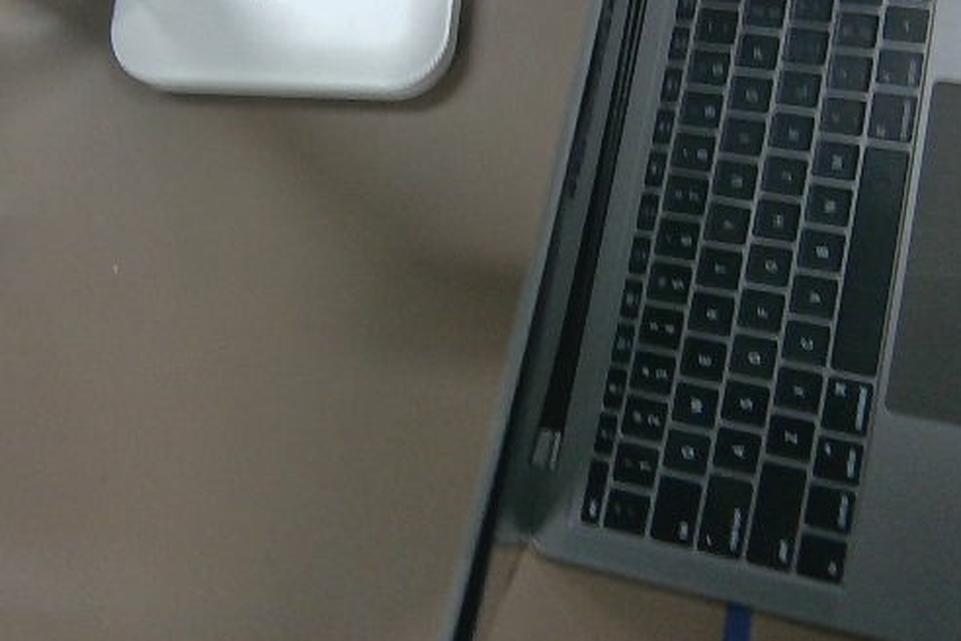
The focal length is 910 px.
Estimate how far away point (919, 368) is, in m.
0.355
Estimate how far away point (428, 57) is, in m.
0.408
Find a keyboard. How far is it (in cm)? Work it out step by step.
Position in the image: (739, 387)
Edge pixels: (637, 210), (894, 255)
Apparent span = sqrt((894 - 637)^2 + (255 - 210)^2) = 261 px
Real span ≈ 10.3 cm
Distance from the camera = focal length * real span / apparent span = 910 * 10.3 / 261 = 35.9 cm
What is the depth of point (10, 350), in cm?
44.4
